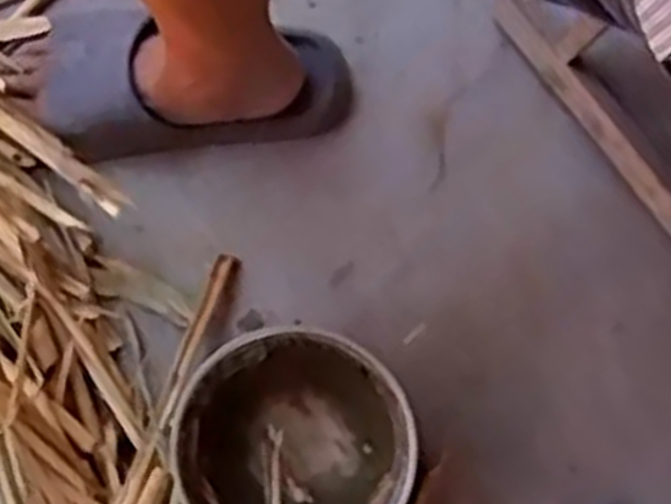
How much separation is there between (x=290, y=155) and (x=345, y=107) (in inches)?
2.23

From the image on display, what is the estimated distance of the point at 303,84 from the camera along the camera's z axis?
2.793 ft

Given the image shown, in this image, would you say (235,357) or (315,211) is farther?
(315,211)

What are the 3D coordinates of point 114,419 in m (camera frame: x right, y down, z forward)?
(-0.158, 0.120, 0.789)

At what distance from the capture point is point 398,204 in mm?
860

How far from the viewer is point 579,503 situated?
818 mm

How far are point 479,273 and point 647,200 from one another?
142mm

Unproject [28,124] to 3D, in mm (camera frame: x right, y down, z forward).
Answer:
(-220, -91, 786)

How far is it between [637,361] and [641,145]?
0.557 feet

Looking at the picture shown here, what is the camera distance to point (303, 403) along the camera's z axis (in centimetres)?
80.8

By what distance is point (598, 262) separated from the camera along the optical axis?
830mm

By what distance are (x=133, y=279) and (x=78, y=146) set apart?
0.108 metres

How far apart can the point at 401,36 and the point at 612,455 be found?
0.357 m

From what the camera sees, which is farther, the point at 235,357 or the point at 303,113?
the point at 303,113

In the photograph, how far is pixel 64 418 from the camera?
0.771m

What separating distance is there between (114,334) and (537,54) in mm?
385

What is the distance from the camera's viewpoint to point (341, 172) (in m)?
0.866

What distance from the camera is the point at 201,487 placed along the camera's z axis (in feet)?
2.530

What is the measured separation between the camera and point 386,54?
2.887ft

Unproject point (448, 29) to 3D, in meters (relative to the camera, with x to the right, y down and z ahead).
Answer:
(0.089, -0.176, 0.886)
